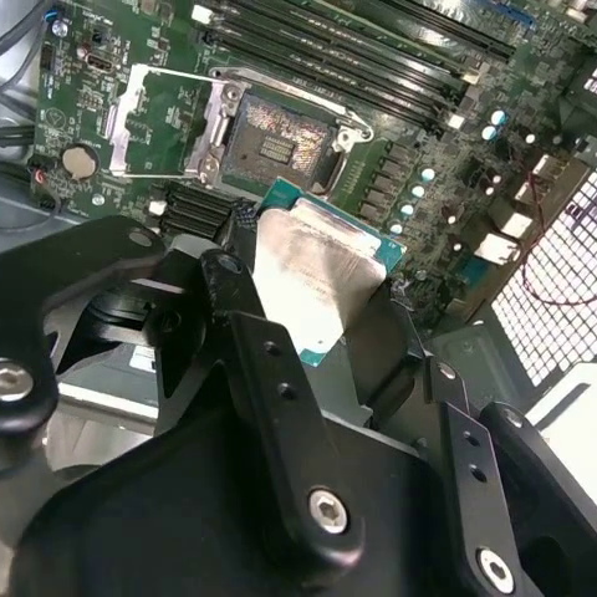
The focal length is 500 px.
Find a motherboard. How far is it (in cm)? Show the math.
Position in the image: (409, 112)
Opposite edges: (35, 163), (560, 163)
Span in the image = 560 - 35 = 525 px
Actual span ≈ 31.4 cm
Distance from the camera = focal length × actual span / span in the image = 500 × 31.4 / 525 = 29.9 cm
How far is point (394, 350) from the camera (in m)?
0.127
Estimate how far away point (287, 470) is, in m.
0.064
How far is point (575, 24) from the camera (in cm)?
20.2
